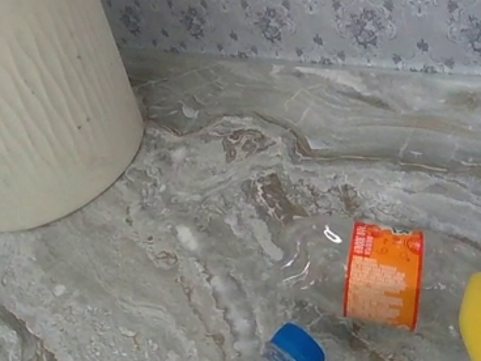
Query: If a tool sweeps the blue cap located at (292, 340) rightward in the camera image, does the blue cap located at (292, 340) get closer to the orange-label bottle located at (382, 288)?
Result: yes
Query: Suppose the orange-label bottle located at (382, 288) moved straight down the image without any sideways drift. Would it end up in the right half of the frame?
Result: yes
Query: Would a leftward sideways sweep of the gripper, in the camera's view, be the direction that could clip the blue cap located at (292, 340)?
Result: no
